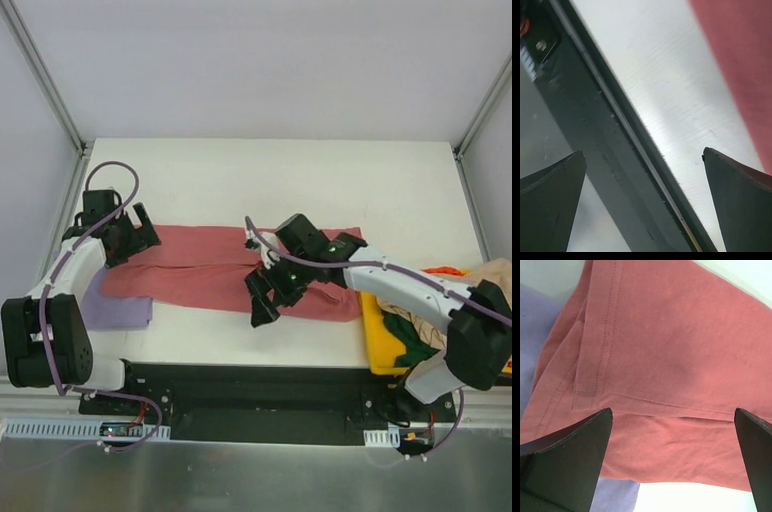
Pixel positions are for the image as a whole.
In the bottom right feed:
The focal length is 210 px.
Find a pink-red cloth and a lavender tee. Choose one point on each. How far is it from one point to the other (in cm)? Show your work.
Pink-red cloth: at (705, 365), depth ≈ 21.4 cm
Lavender tee: at (521, 339), depth ≈ 15.8 cm
Difference across the image ≈ 14.9 cm
Depth difference = 21.4 − 15.8 = 5.6 cm
Distance = √(difference across the image² + depth difference²) = √(14.9² + 5.6²) = 15.9 cm
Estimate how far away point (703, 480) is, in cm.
27.9
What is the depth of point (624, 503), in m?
0.241
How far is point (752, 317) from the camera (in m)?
0.218
